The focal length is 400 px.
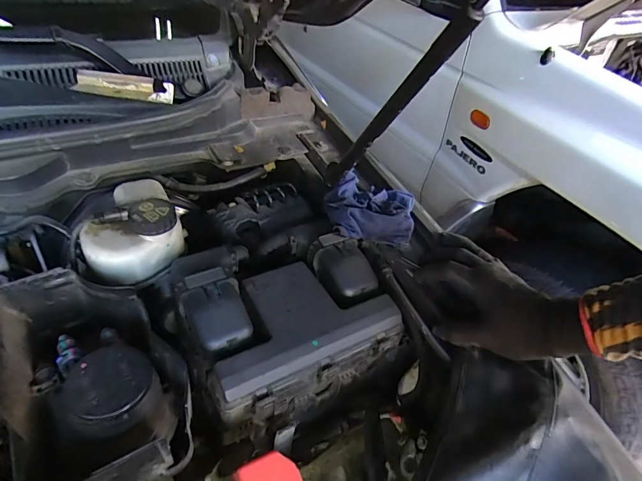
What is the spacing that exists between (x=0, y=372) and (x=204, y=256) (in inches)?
8.13

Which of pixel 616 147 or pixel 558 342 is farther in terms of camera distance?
pixel 616 147

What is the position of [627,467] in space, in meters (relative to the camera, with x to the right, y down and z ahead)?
(0.272, 0.202, 0.357)

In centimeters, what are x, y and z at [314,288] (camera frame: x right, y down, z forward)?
(-0.8, 5.6, 47.0)

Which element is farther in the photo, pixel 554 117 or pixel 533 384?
pixel 554 117

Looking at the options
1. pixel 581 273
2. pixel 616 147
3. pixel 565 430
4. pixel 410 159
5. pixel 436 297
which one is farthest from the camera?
pixel 410 159

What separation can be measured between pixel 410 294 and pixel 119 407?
32.2 centimetres

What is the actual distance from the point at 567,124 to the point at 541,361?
33.32 inches

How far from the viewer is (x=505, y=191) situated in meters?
1.187

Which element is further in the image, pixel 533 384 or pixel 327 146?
pixel 327 146

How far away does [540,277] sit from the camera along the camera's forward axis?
3.801ft

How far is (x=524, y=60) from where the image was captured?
1056mm

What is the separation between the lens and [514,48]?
1.053m

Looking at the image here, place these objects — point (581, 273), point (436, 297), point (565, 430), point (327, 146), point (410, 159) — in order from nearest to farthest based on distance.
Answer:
point (565, 430) < point (436, 297) < point (327, 146) < point (581, 273) < point (410, 159)

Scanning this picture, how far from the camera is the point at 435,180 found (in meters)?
1.409

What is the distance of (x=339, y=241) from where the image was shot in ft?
1.633

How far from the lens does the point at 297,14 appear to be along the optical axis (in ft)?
2.028

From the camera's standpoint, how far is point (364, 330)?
17.58 inches

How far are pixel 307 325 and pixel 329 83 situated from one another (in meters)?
1.531

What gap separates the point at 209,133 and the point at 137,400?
14.55 inches

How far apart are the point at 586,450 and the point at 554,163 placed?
0.890m

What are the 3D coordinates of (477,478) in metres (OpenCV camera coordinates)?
(0.132, 0.202, 0.342)

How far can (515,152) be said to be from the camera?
1.104m
